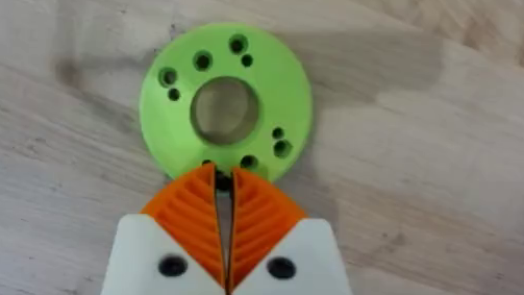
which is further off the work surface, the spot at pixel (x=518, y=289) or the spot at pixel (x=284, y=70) spot at pixel (x=284, y=70)
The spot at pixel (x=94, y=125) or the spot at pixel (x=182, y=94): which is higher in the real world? spot at pixel (x=182, y=94)
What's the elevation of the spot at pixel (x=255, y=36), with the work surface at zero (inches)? 1.0
